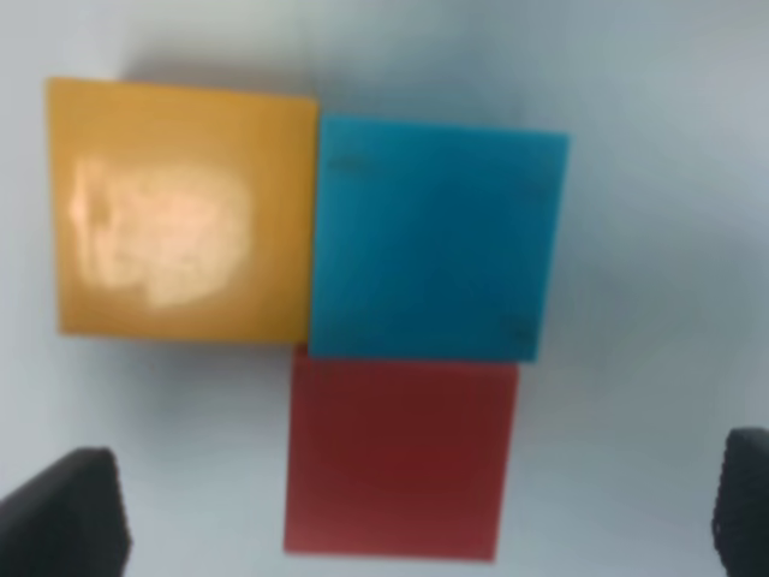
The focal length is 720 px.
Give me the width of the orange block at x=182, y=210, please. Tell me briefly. It's about 4.2 cm across.
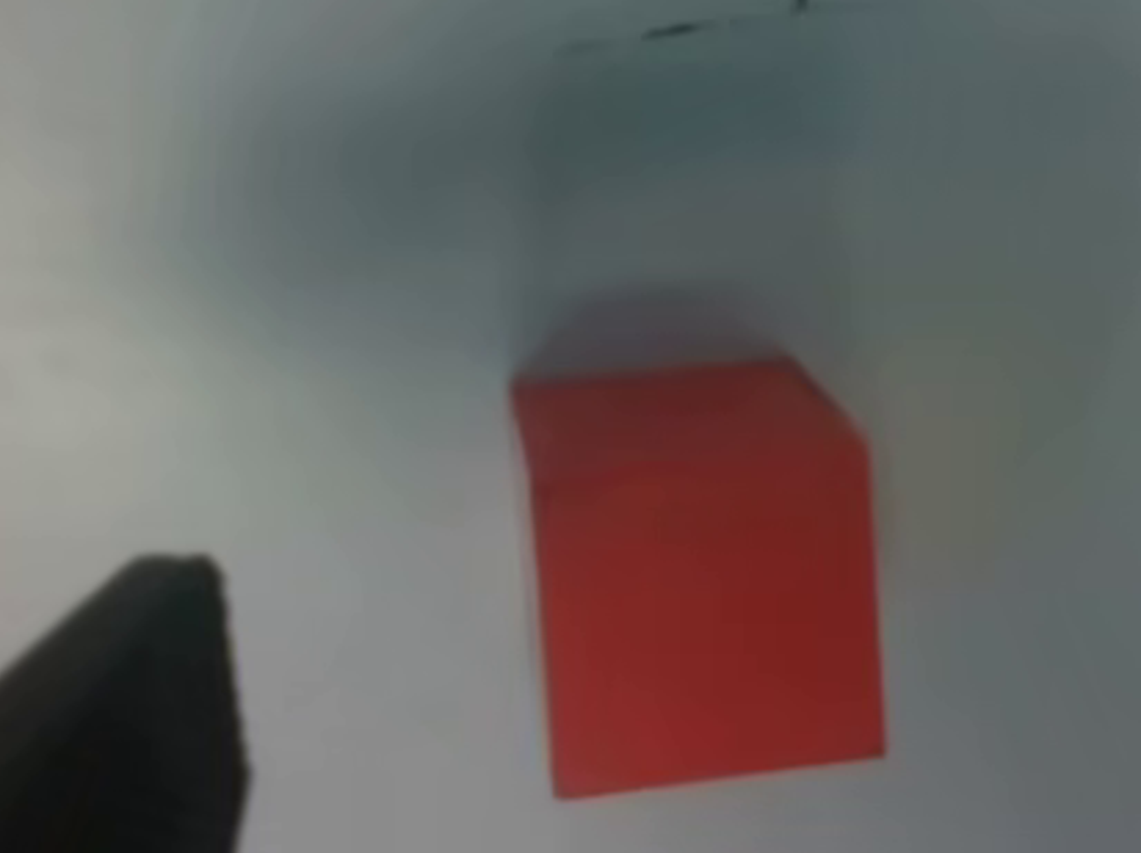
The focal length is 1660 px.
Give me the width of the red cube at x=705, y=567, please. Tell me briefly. It's about 4.0 cm across.
